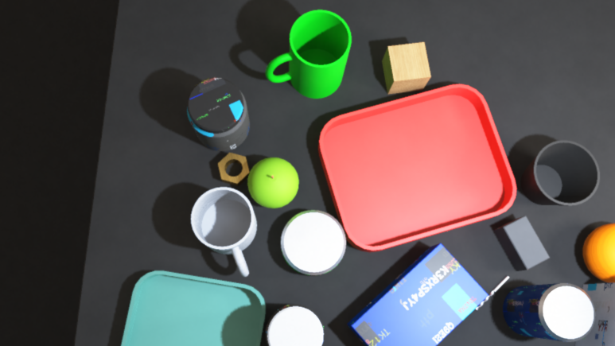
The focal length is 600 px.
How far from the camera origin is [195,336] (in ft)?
2.528

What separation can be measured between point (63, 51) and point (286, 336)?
4.271 feet

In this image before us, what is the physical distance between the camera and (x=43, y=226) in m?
1.568

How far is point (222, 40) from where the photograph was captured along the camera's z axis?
863mm

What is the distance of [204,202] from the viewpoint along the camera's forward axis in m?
0.758

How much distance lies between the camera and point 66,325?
4.973ft

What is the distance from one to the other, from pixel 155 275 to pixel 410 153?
0.384 meters

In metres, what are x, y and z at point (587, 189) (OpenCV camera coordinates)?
(0.361, 0.022, 0.771)

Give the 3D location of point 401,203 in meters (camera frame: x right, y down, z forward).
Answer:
(0.129, 0.042, 0.819)

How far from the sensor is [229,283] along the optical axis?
2.505 feet

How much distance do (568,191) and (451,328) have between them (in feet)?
0.839

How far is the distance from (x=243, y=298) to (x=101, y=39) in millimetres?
1165

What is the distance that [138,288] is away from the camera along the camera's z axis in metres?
0.762

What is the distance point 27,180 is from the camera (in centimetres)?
159.2

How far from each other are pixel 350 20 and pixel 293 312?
43.6 cm

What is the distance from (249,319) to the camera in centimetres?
77.8

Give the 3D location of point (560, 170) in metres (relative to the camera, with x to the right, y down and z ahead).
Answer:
(0.350, -0.003, 0.828)

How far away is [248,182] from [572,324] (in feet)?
1.384
